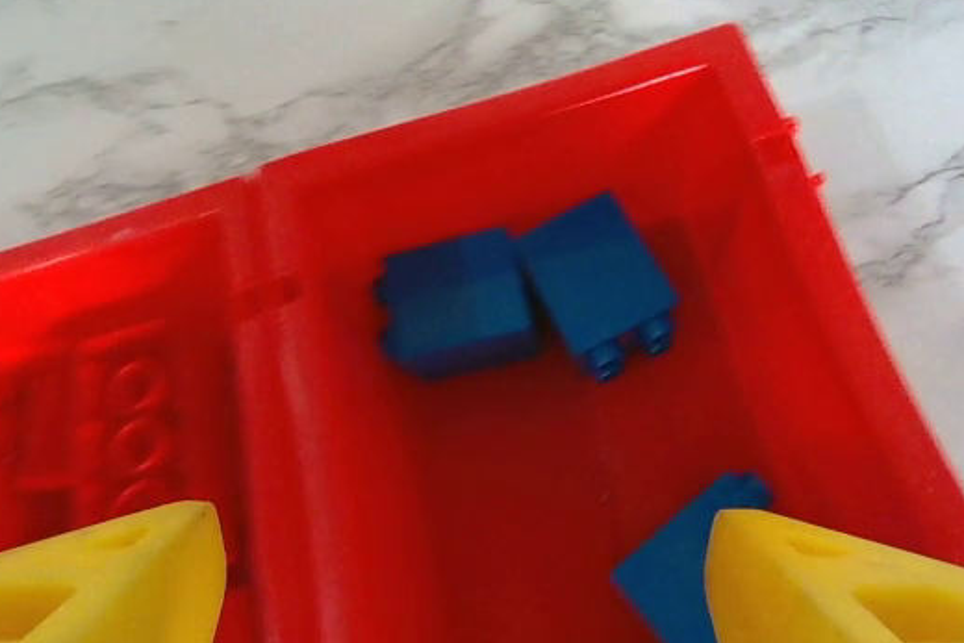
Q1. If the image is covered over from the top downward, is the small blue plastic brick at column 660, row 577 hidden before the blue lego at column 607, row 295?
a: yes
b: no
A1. b

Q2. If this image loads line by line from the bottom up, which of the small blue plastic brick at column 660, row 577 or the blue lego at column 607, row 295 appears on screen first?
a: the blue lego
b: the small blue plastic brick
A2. b

